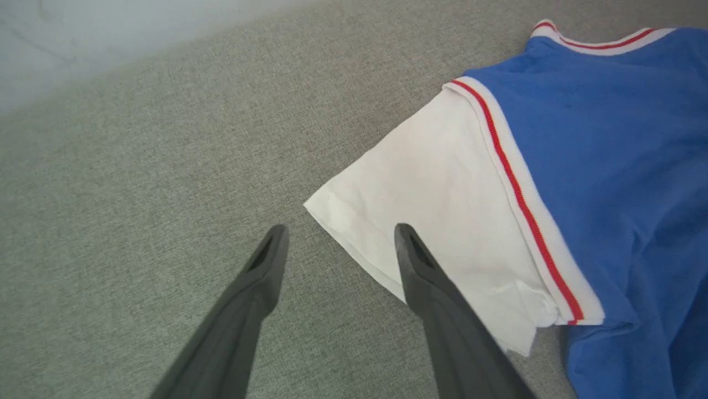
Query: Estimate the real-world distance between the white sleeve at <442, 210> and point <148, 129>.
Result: About 19.9 centimetres, straight-line.
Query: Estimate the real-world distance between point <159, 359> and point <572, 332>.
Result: About 22.3 centimetres, straight-line.
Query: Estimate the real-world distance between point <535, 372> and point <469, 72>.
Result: About 19.6 centimetres, straight-line.
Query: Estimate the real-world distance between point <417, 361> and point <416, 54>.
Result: About 21.1 centimetres, straight-line.
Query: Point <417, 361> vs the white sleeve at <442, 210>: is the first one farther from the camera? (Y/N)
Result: N
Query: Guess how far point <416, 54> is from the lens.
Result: It's roughly 20.6 centimetres from the lens.
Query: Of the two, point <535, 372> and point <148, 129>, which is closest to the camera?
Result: Point <535, 372>, by the look of it.
